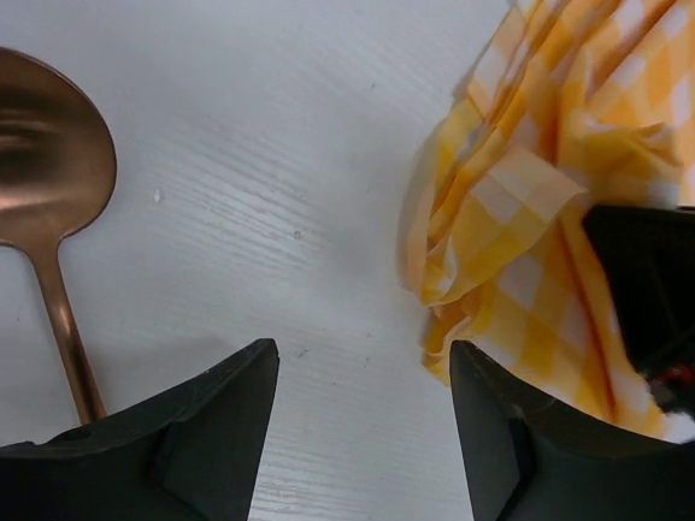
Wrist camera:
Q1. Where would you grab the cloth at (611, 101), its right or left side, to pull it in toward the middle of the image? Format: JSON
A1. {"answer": "left"}

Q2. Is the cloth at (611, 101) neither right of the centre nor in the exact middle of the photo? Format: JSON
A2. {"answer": "no"}

